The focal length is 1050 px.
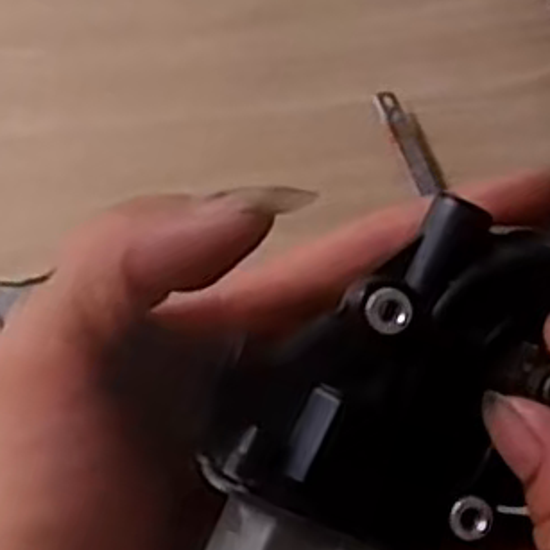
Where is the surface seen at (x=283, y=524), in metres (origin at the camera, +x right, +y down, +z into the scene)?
(0.002, 0.051, 0.216)

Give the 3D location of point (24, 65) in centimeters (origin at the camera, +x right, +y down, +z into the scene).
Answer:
(-23.1, -19.4, 96.7)

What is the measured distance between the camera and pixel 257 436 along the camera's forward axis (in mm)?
216

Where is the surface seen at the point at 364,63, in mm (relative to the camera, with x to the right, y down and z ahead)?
(86, -203, 1005)

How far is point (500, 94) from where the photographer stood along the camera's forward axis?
97.3 centimetres

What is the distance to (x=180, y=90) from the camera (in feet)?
3.245

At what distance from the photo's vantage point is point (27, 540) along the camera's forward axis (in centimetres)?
22.0

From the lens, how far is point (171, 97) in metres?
0.981

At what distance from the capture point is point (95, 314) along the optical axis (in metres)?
0.212

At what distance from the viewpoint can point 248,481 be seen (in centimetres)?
21.5

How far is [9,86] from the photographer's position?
956 millimetres

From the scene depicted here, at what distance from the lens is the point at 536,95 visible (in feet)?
3.165
